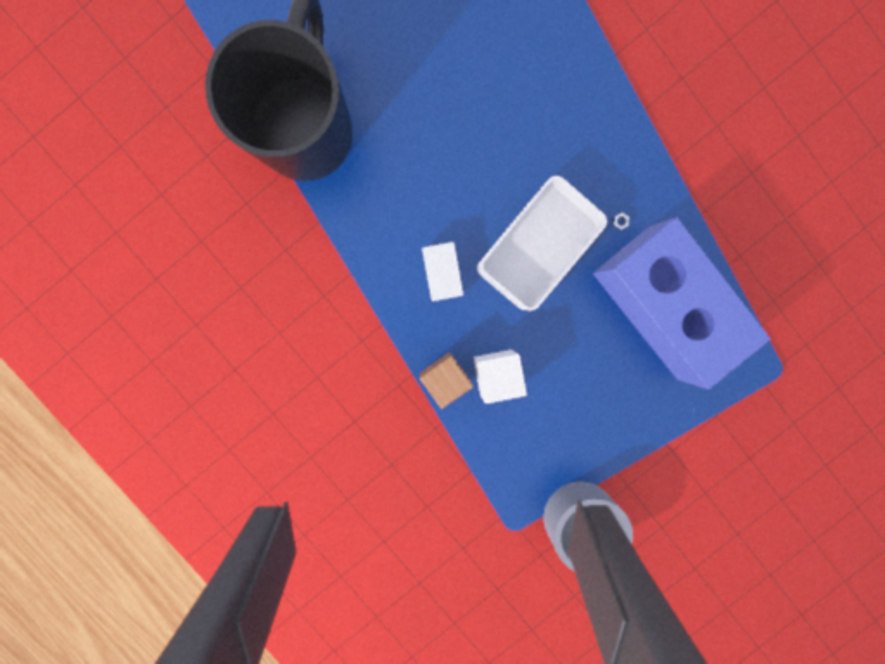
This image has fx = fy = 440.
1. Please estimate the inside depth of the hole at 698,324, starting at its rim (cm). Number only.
2.3
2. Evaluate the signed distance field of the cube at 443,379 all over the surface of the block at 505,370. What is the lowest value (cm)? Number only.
0.6
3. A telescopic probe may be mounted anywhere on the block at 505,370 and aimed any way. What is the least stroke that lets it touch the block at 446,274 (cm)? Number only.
4.5
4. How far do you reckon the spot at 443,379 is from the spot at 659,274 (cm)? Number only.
16.2
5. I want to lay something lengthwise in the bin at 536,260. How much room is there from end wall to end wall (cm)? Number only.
7.9
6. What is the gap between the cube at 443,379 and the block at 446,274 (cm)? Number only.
3.8
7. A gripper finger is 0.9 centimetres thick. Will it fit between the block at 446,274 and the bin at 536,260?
Yes.
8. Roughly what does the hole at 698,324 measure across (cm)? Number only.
2.1
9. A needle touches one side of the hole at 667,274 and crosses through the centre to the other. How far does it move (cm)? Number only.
2.4
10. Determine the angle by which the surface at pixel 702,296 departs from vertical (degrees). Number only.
90
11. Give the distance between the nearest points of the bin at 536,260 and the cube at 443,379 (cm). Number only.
5.6
